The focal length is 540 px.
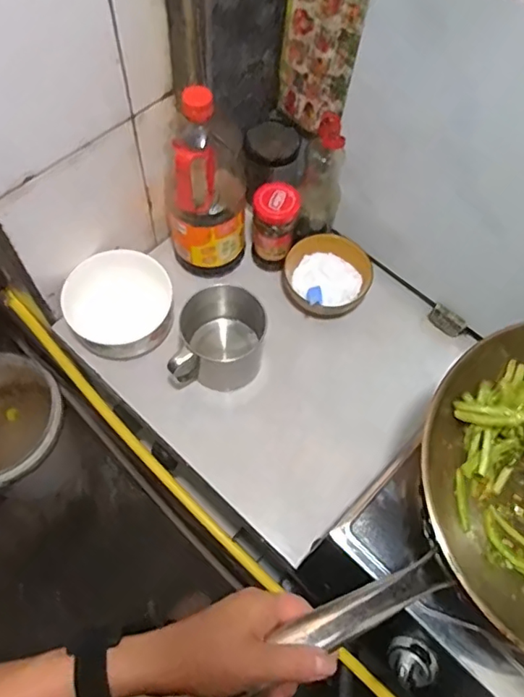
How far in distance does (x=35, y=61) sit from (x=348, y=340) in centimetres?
52.6

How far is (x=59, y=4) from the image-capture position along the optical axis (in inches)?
19.76

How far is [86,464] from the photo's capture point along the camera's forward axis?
1.400 m

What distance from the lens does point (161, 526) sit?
144.1cm

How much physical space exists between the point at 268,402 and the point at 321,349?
11.5 cm

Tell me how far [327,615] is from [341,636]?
0.70 inches

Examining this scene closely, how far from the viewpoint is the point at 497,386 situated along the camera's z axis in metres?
0.560

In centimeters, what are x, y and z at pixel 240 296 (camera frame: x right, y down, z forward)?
(-2.8, -6.9, 71.3)

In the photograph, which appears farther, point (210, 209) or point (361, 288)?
point (361, 288)

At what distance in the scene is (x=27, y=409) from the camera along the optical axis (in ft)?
4.605

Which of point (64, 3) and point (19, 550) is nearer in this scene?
point (64, 3)

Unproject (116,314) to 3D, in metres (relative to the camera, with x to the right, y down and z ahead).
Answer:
(-0.193, -0.045, 0.717)

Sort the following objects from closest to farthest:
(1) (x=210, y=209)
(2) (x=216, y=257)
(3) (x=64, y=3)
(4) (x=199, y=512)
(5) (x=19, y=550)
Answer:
(3) (x=64, y=3) → (1) (x=210, y=209) → (2) (x=216, y=257) → (4) (x=199, y=512) → (5) (x=19, y=550)

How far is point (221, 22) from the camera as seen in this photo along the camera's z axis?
2.113 ft

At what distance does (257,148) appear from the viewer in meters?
0.809

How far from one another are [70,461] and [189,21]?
3.597 ft

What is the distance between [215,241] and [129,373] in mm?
225

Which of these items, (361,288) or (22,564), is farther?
(22,564)

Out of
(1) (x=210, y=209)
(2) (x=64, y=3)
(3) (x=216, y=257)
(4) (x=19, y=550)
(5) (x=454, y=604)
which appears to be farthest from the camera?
(4) (x=19, y=550)

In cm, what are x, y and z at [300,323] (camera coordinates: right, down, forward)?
(5.9, -3.8, 82.0)

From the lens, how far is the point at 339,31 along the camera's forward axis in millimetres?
656

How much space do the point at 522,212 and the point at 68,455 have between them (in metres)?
1.163

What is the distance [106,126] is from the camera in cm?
62.9
